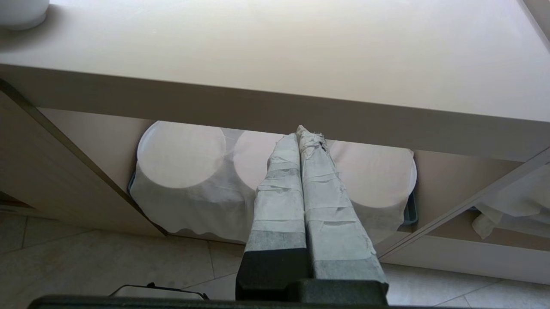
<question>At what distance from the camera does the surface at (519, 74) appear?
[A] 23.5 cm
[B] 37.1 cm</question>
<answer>B</answer>
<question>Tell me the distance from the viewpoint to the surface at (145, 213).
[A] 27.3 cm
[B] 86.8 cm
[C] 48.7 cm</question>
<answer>B</answer>
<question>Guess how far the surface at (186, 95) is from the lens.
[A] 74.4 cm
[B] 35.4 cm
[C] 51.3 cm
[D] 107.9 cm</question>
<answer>B</answer>
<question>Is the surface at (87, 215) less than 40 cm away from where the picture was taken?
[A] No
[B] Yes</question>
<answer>A</answer>
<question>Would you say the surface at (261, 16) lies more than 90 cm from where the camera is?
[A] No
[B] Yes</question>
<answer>A</answer>
